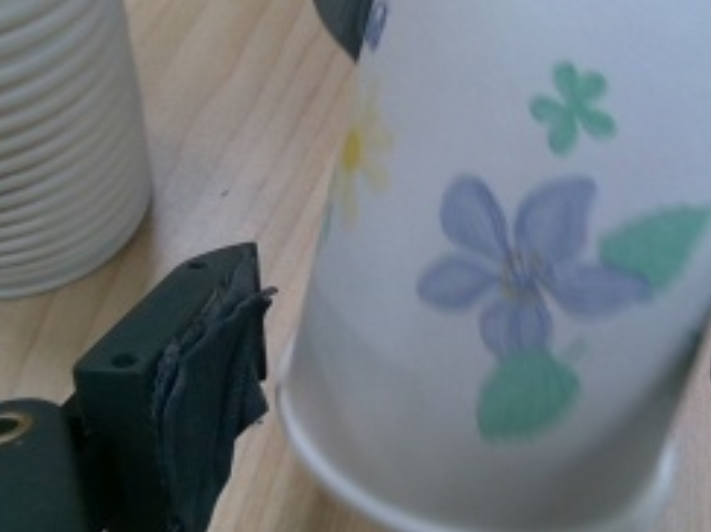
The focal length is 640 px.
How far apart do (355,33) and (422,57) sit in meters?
0.020

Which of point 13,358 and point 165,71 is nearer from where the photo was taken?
point 13,358

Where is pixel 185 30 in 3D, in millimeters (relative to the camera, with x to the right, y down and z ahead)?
(-58, -82, 228)

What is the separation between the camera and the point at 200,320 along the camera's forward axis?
7.2 centimetres

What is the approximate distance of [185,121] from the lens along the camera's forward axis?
0.679ft

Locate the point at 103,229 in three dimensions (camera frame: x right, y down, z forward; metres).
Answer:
(-0.063, -0.009, 0.168)

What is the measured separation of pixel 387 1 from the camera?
8.0 centimetres

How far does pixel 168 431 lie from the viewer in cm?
6.3

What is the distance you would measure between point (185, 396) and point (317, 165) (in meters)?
0.147

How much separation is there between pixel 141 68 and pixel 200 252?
7.3 centimetres

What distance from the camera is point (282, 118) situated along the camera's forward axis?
0.214 metres

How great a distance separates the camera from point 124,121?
0.508 ft

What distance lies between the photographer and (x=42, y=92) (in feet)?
0.404

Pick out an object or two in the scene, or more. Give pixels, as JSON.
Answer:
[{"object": "flowered cup", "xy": [539, 261]}]

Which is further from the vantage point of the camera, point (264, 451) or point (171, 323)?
point (264, 451)

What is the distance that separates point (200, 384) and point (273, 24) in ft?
0.638

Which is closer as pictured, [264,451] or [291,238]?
[264,451]

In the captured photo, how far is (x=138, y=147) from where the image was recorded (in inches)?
6.73
